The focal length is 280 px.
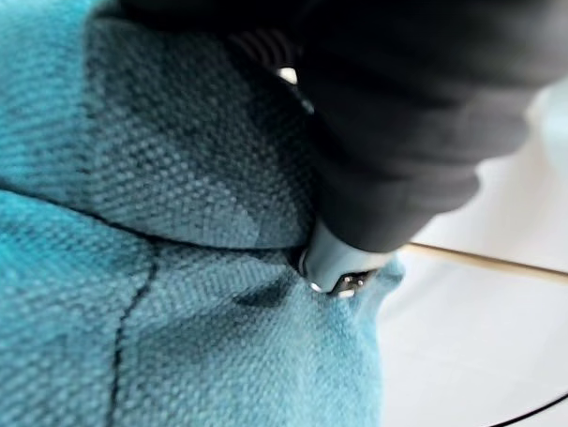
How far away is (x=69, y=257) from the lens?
6.3 centimetres

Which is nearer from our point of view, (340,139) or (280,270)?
(340,139)

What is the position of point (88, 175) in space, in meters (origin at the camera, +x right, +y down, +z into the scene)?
(-0.043, -0.008, 0.064)

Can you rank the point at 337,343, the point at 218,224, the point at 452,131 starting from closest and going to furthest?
the point at 452,131
the point at 218,224
the point at 337,343

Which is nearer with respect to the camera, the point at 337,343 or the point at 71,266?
the point at 71,266

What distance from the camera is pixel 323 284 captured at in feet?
0.304

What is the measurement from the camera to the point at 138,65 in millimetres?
63

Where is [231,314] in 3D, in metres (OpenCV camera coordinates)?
(-0.014, 0.027, 0.077)

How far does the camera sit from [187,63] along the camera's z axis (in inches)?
2.57

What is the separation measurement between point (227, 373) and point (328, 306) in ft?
0.137

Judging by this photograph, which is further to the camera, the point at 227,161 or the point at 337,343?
the point at 337,343

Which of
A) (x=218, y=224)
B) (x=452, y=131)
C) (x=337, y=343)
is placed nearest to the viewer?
(x=452, y=131)

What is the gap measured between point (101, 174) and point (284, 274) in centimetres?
5.4

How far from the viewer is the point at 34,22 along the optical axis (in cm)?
6.5

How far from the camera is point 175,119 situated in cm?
6.6

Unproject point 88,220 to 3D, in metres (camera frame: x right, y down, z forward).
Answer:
(-0.045, 0.001, 0.067)

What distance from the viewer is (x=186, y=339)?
7.1cm

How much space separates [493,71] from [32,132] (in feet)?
0.299

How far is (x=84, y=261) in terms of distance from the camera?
0.064 m

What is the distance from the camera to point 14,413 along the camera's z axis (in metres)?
0.050

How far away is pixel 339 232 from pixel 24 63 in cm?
8.2

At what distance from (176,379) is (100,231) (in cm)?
3.9

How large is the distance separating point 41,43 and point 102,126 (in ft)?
0.073
